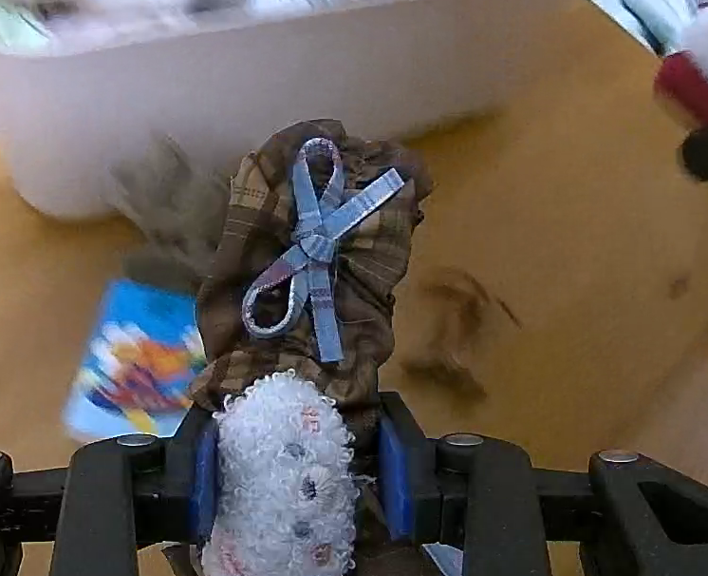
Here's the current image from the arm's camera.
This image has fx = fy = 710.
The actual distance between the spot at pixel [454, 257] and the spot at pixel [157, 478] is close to 261 mm.
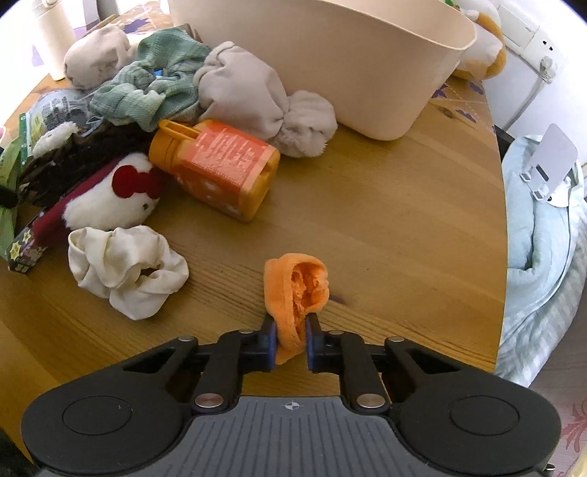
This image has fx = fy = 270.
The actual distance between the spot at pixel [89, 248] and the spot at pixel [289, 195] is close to 146 mm.
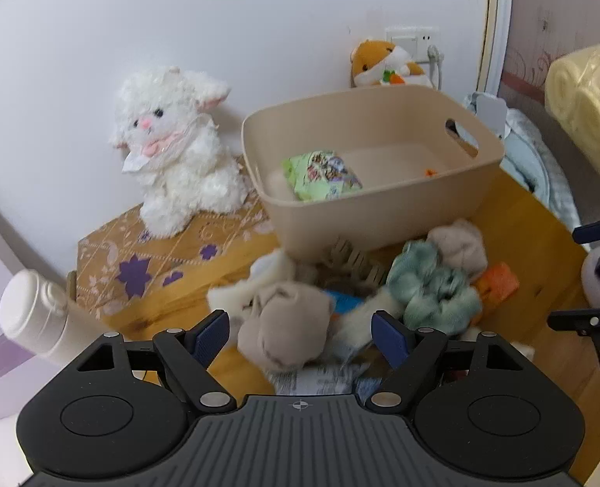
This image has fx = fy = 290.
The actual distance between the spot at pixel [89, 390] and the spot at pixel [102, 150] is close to 457 mm.
